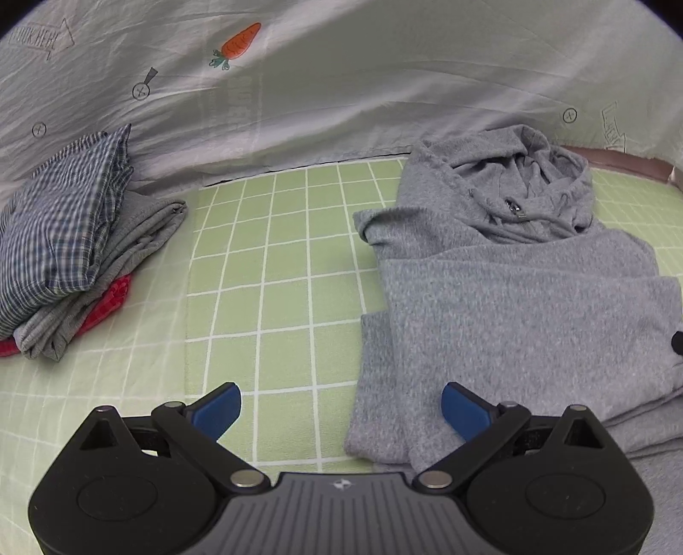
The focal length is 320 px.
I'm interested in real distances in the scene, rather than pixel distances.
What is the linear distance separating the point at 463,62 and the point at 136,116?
42.6 centimetres

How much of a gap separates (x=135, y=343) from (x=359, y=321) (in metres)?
0.186

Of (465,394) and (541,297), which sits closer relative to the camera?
(465,394)

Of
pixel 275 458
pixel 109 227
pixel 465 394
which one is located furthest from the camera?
pixel 109 227

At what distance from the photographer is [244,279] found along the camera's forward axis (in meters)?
0.258

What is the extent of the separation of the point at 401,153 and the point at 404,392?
335 millimetres

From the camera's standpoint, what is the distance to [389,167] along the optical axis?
1.162 feet

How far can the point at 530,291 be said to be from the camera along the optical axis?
0.180 m

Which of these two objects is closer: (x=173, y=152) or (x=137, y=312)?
(x=137, y=312)

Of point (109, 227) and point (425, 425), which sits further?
point (109, 227)

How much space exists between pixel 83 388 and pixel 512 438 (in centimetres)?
30.1

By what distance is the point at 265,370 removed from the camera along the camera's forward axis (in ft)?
0.675

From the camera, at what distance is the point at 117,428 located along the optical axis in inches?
2.83

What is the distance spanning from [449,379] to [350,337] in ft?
0.264

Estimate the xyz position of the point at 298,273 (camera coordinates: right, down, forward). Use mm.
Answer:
(-34, -31, 257)

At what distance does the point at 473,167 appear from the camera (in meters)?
0.330

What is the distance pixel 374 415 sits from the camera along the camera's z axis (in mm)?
159

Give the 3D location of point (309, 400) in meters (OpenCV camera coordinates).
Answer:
(-0.019, 0.055, 0.191)

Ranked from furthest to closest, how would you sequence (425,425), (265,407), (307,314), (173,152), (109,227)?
(173,152), (109,227), (307,314), (265,407), (425,425)

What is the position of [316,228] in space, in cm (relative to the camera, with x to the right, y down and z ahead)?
(-2.2, -7.7, 29.0)

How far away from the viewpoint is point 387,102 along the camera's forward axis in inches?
12.92

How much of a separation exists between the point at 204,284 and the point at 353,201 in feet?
0.551

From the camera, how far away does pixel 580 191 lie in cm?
26.8
